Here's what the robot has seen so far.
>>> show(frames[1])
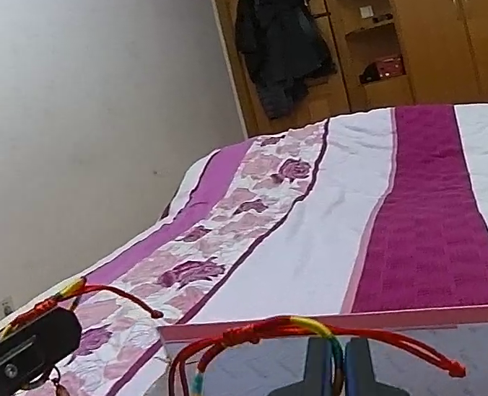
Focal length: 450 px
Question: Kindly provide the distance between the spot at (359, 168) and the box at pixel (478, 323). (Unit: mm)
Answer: 856 mm

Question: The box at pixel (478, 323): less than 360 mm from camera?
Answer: Yes

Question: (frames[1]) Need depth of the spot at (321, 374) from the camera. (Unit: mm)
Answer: 99 mm

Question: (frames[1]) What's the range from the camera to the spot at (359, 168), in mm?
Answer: 1069 mm

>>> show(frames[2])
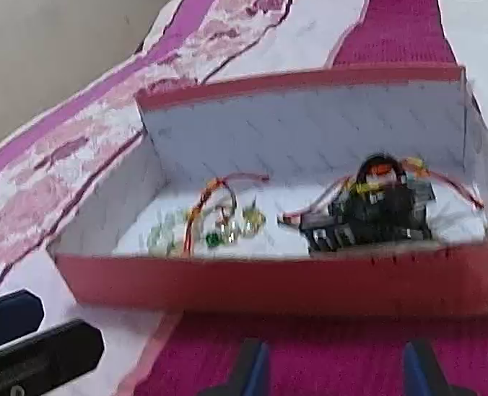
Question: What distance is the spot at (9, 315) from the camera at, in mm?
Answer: 157 mm

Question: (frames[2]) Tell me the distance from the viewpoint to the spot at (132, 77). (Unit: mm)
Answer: 875 mm

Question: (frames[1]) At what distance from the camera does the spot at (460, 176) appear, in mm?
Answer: 847 mm

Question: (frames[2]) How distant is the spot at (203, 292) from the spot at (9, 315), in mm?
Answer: 109 mm

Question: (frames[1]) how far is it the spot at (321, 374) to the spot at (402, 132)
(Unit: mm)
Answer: 1148 mm

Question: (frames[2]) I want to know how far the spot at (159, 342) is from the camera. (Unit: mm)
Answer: 241 mm

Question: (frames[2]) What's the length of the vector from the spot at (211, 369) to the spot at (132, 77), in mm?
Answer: 771 mm

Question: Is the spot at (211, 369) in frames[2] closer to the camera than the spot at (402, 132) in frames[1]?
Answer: Yes

